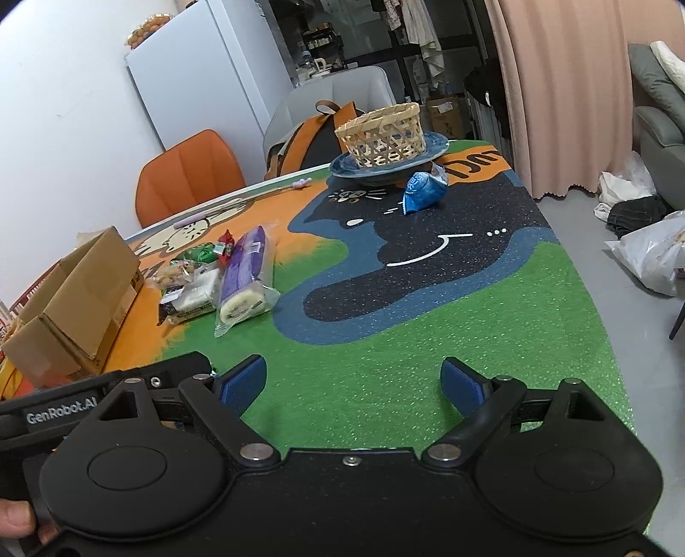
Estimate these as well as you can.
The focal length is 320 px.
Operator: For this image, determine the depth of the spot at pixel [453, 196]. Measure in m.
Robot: About 0.317 m.
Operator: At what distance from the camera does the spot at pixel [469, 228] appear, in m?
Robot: Its depth is about 0.264 m.
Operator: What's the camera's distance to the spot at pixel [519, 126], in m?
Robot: The camera is 1.268 m from the spot at pixel [519, 126].
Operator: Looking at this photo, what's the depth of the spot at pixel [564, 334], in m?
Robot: Approximately 0.154 m.
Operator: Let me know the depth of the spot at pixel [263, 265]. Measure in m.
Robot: Maybe 0.275 m.
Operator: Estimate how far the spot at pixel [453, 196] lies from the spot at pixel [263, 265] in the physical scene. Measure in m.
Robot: Estimated: 0.205 m.
